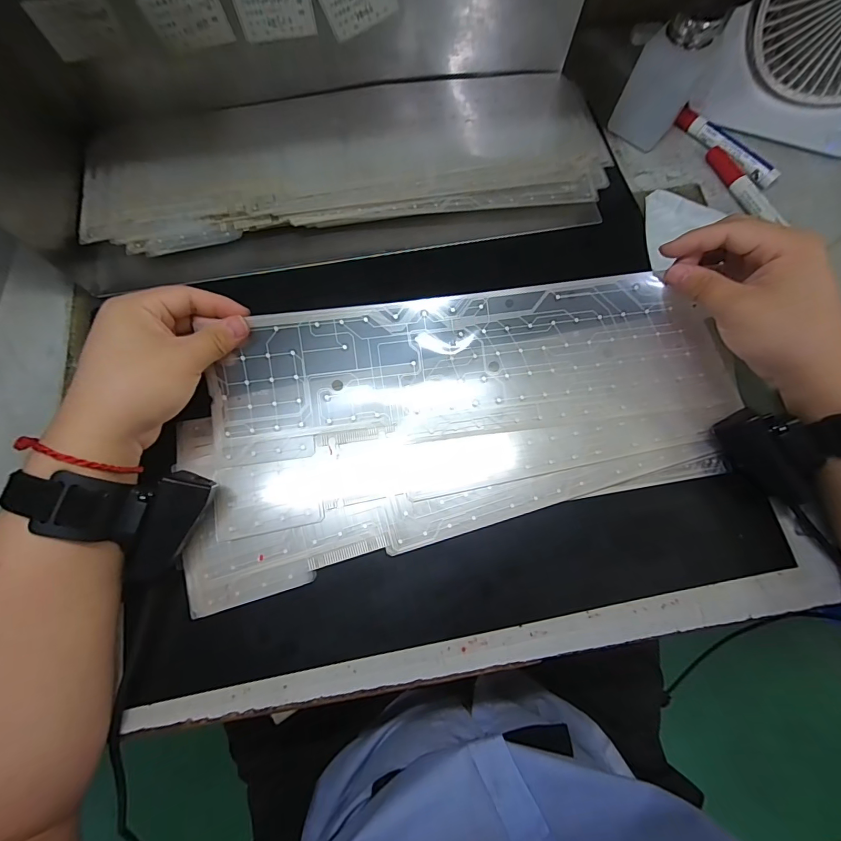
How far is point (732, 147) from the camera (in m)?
0.393
